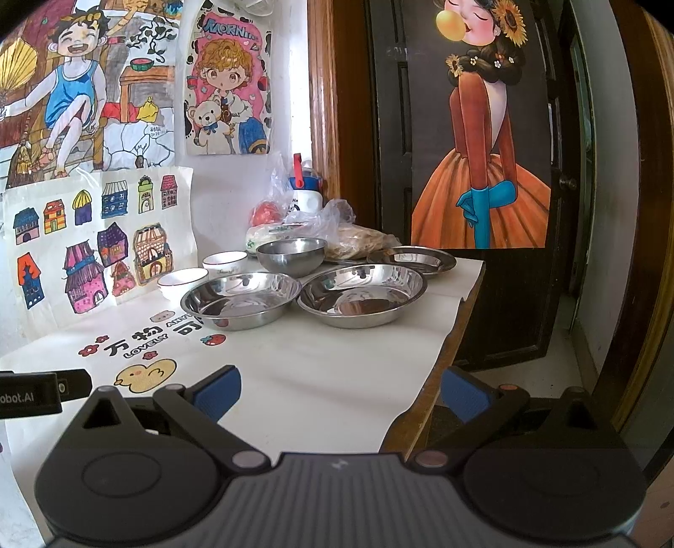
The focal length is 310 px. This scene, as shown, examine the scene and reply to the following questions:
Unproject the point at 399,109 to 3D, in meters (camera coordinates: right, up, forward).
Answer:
(0.188, 0.572, 0.843)

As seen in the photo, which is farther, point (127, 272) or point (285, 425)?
point (127, 272)

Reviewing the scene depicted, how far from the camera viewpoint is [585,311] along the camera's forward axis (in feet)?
4.023

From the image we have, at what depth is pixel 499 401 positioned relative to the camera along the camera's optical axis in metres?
0.075

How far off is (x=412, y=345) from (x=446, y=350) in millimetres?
37

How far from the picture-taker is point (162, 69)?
402mm

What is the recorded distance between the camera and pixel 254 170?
68.1 cm

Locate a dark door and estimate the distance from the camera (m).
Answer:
(484, 169), 0.929 m

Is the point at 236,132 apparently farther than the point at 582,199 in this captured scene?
No

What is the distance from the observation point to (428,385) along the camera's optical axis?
257mm

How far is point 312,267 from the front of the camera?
1.708 ft

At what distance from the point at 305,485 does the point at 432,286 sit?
0.455m

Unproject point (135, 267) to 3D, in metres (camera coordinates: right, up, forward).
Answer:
(-0.358, 0.046, 0.463)

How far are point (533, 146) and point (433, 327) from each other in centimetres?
101.2

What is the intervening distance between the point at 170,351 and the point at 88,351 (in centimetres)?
13.2

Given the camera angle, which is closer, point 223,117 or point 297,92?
point 223,117

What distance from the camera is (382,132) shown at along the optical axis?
86.9 cm

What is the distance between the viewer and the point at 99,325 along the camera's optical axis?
0.365 m
